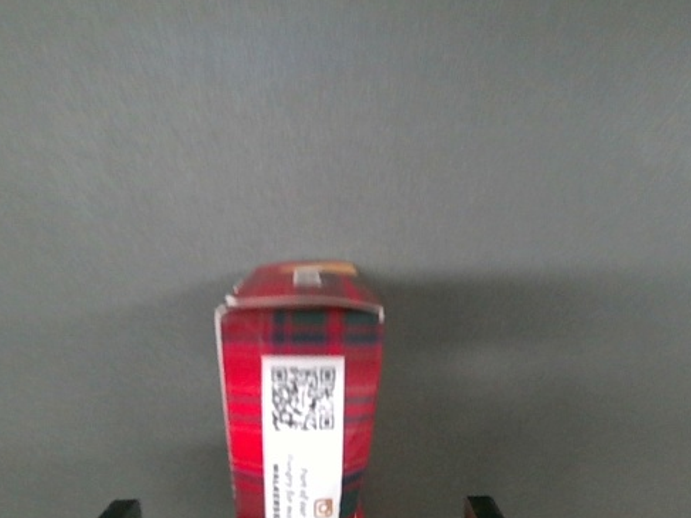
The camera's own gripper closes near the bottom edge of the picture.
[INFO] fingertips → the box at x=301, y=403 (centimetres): 4.7
